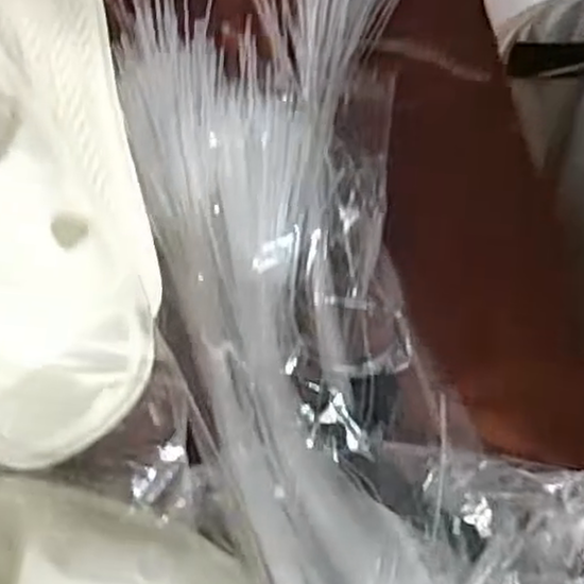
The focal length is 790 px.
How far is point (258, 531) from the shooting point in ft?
1.296

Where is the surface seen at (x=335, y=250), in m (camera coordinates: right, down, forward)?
(0.019, -0.022, 0.400)

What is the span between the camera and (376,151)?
1.328 ft

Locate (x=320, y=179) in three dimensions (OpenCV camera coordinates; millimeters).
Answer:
(13, -57, 400)

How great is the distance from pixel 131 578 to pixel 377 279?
182 millimetres

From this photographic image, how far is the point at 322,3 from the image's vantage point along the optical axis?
411mm

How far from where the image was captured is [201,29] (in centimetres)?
39.5

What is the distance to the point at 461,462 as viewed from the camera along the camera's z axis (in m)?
0.418

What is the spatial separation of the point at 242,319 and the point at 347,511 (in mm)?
102

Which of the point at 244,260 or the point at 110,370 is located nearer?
the point at 110,370

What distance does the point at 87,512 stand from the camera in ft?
1.261

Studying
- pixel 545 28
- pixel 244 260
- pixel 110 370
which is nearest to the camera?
pixel 110 370

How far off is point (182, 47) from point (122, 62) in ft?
0.106

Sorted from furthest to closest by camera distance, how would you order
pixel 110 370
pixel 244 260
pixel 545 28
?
1. pixel 545 28
2. pixel 244 260
3. pixel 110 370

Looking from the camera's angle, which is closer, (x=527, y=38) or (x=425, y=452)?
(x=425, y=452)

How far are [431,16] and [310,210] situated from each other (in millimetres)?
127

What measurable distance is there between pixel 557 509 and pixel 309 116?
223 millimetres

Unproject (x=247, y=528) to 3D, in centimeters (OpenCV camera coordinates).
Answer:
(-2.4, 11.1, 39.6)

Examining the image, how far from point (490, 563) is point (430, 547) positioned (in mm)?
29

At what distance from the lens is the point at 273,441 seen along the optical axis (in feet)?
1.290

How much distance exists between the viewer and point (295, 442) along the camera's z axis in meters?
0.395

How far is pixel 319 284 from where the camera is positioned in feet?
1.302
